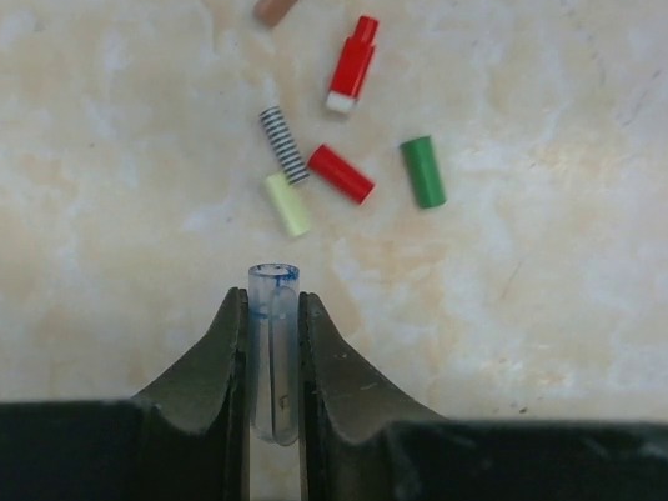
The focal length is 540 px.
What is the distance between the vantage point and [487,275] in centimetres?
25.0

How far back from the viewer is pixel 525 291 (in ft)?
0.82

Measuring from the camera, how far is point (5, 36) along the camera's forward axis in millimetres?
253

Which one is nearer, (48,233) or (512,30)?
(512,30)

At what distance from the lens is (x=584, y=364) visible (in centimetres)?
25.3

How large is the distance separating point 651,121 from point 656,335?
9.1 cm

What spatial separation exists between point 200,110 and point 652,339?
0.23 metres

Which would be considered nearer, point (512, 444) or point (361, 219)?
point (512, 444)

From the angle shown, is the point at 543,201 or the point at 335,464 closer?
the point at 335,464

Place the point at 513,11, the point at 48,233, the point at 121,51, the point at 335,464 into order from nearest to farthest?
the point at 335,464 < the point at 513,11 < the point at 121,51 < the point at 48,233

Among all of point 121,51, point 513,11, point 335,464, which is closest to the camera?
point 335,464

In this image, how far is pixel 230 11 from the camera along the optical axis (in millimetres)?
240

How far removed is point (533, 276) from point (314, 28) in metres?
0.15

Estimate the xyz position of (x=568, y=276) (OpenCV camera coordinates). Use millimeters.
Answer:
(101, 11, 246)

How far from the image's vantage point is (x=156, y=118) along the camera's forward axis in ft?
0.83

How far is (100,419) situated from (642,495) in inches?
1.28

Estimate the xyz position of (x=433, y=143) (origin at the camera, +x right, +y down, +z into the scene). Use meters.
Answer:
(0.043, -0.047, 0.241)

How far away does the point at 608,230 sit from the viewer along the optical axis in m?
0.24

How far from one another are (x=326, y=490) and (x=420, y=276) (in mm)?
185

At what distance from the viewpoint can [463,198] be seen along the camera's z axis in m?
0.24

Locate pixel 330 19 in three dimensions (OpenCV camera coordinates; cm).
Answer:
(-0.2, -10.2, 23.6)

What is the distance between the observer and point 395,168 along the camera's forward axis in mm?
245

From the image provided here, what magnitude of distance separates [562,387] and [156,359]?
0.20 meters
